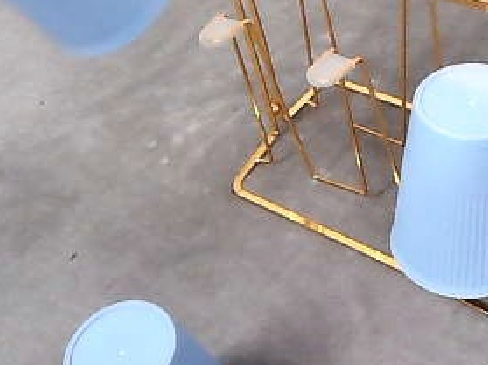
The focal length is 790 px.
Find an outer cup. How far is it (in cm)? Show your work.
Location: (464, 226)
Edges: (463, 65), (463, 297)
Size in pixels = 297 − 65 = 232 px
True size ≈ 12.2 cm
Depth = focal length × true size ÷ size in pixels = 790 × 12.2 ÷ 232 = 41.5 cm
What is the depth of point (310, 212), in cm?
54.6
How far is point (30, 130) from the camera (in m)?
0.656
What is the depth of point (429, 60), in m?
0.616
